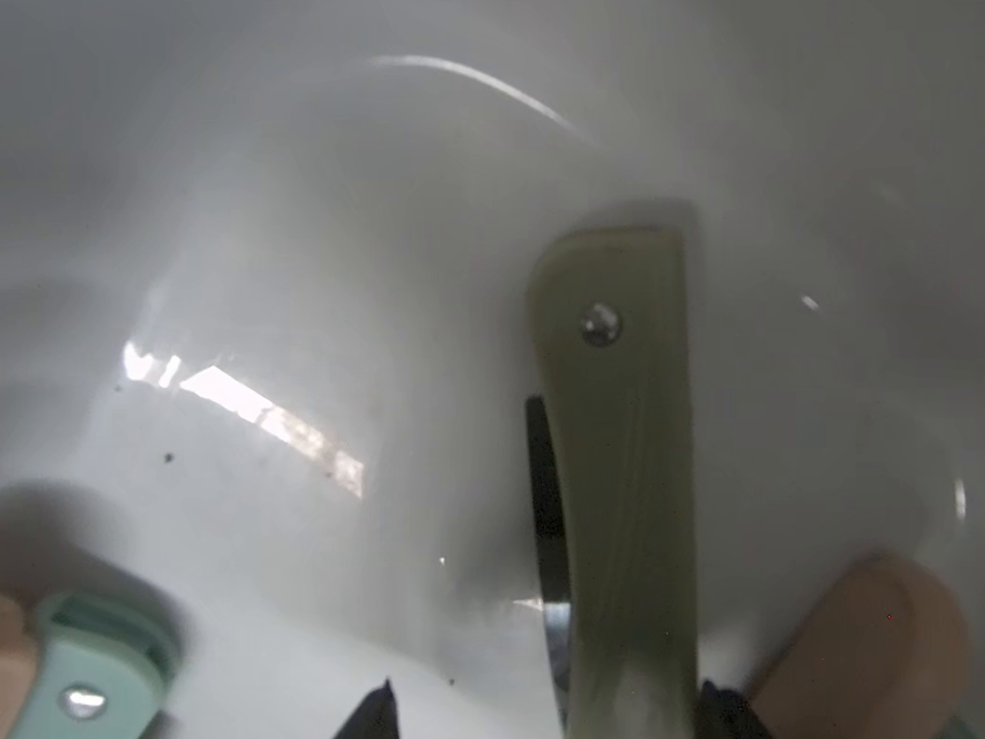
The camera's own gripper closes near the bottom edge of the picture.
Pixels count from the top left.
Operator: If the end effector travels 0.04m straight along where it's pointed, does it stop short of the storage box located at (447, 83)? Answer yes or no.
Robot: no
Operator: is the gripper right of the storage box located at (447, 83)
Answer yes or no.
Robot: yes
